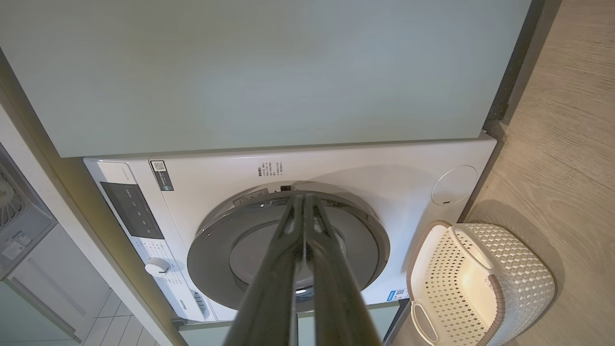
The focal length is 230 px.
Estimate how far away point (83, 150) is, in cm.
36.3
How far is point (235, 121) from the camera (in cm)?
37.4
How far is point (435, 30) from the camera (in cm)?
34.0
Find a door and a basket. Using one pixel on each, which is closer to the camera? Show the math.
Door: at (230, 250), depth ≈ 52.7 cm
Basket: at (519, 268), depth ≈ 38.1 cm
Depths: 38.1 < 52.7
Answer: basket
